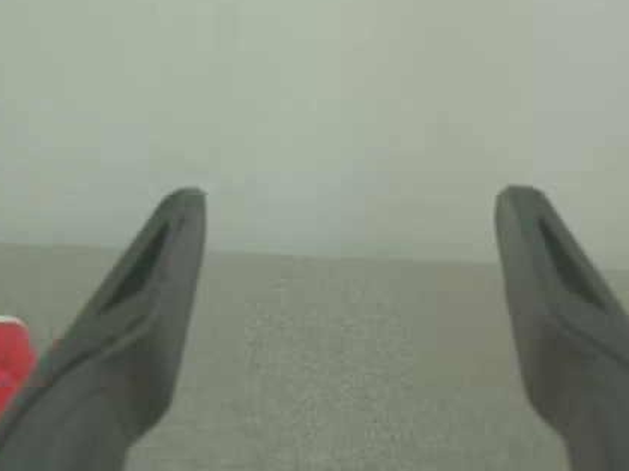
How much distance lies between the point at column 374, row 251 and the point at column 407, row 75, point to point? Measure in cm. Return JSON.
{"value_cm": 15.9}
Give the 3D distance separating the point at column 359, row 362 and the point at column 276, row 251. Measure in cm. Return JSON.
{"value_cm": 28.6}
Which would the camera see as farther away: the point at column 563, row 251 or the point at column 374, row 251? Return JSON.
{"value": "point at column 374, row 251"}
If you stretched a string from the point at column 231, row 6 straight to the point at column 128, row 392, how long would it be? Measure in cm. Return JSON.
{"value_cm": 51.0}
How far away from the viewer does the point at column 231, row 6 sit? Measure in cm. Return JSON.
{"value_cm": 54.9}
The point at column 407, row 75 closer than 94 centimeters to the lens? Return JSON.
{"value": true}
